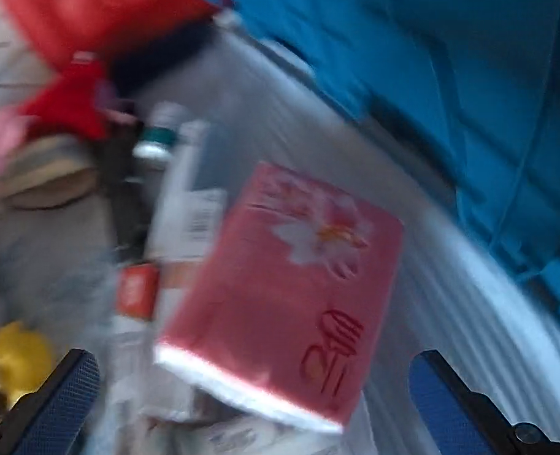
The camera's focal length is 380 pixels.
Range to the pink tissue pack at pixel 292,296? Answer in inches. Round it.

6 in.

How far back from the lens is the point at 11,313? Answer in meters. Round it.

0.30 m.

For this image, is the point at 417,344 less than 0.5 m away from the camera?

Yes.

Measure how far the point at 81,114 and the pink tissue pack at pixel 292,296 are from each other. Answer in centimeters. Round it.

28 cm.

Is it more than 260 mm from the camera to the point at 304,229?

No.

